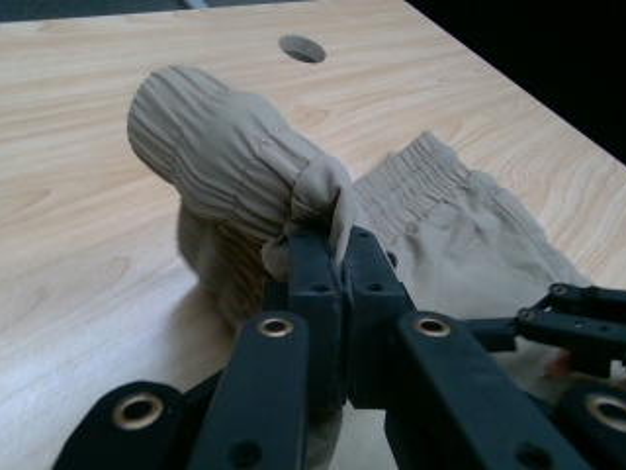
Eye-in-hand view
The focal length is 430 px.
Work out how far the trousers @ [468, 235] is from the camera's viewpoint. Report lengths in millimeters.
About 318 millimeters
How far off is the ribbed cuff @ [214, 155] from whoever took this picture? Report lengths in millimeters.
About 110 millimeters
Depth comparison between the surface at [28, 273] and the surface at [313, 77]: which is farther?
The surface at [313, 77]
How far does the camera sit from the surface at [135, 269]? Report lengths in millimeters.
About 225 millimeters
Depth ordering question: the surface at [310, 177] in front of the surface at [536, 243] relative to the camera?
Yes
